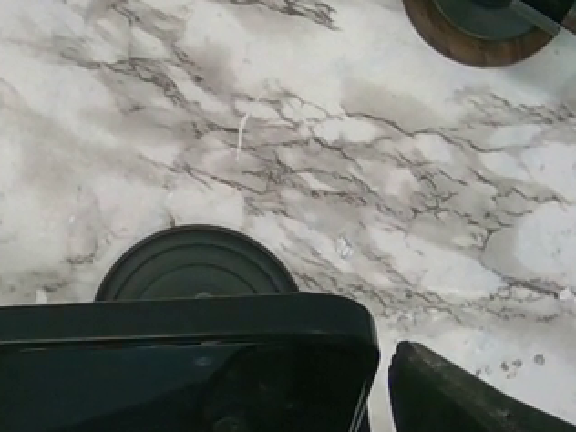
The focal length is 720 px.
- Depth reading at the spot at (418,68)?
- about 15.6 inches
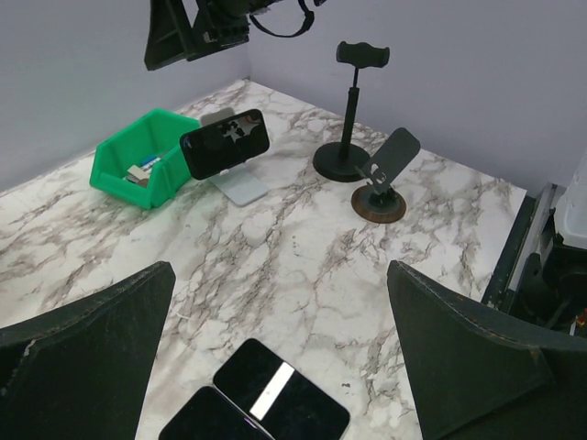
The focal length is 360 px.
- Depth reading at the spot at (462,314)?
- about 3.5 inches
